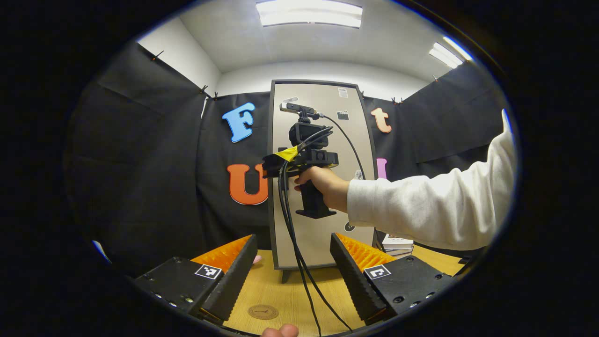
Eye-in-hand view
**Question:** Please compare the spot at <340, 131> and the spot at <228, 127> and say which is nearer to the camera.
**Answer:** spot at <340, 131>

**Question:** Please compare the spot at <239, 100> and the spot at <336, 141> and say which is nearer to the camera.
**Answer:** spot at <336, 141>

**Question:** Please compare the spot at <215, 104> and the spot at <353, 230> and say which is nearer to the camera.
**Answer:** spot at <353, 230>

